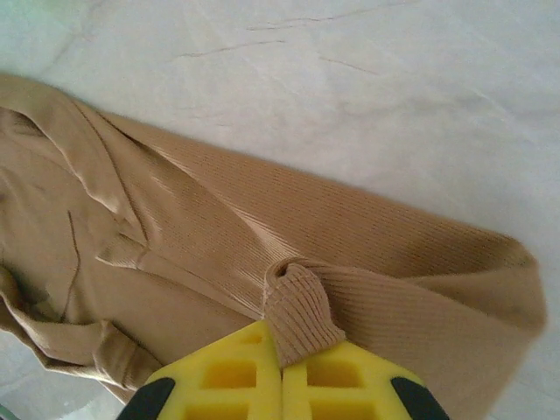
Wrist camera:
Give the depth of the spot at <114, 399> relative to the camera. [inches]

11.4 inches

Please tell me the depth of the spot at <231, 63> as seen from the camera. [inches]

6.7 inches

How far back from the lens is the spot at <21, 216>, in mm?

282 millimetres

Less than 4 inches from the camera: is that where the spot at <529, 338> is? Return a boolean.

False

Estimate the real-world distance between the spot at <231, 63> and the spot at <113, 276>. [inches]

6.7 inches

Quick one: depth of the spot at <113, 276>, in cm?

24.4 centimetres

